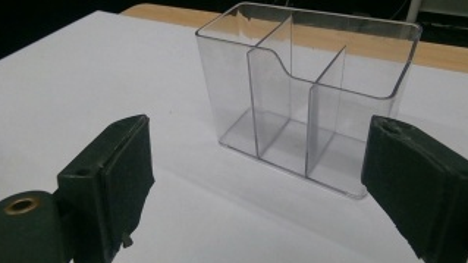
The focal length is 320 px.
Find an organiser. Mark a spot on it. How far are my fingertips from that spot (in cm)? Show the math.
Where the fingertips would meet: pixel (257, 153), depth ≈ 11.2 cm
Organiser: pixel (305, 68), depth ≈ 24.7 cm
Forward = object depth - fingertip depth = 24.7 - 11.2 = 13.5 cm
Right of the fingertips ≈ 4.8 cm
Down from the fingertips ≈ -5.6 cm
Distance = √(forward² + right² + down²) = √(13.5² + 4.8² + (-5.6)²) = 15.4 cm
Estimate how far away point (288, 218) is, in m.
0.22
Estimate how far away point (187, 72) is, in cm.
37.6
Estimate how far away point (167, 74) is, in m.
0.38
